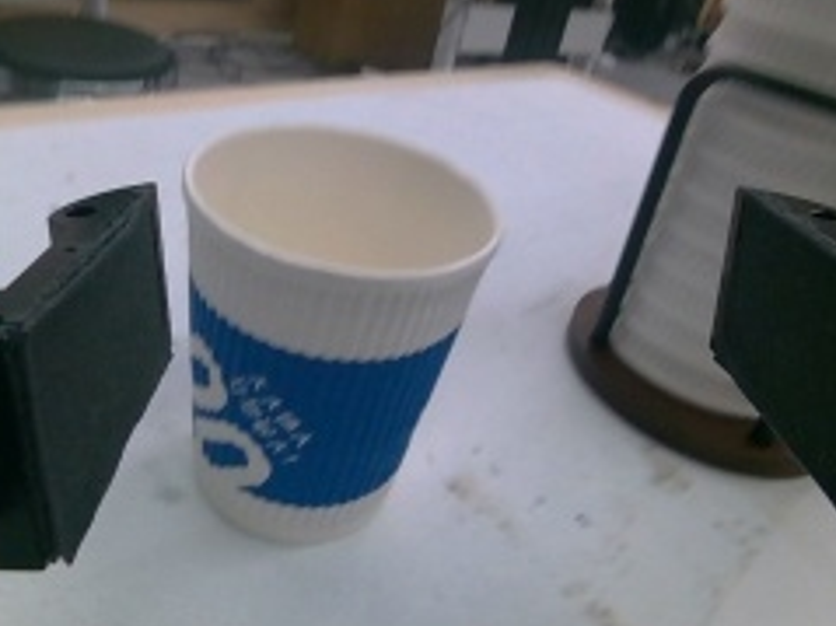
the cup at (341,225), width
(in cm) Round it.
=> 6cm.
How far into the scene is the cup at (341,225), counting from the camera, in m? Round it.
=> 0.22m.
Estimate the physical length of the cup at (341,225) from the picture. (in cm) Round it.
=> 11cm.
